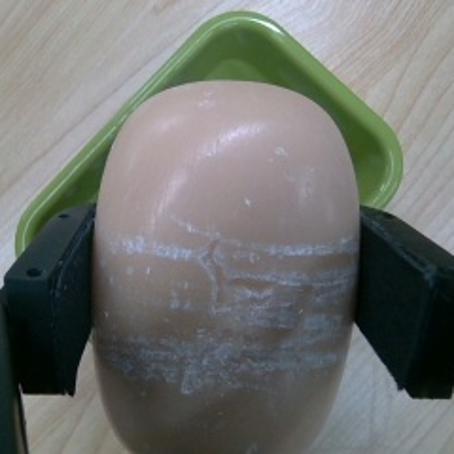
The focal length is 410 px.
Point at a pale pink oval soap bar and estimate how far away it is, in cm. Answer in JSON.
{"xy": [226, 229], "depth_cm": 6.8}
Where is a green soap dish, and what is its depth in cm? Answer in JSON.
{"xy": [241, 48], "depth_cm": 16.1}
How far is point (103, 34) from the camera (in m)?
0.18
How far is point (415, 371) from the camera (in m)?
0.07
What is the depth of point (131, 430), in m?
0.08
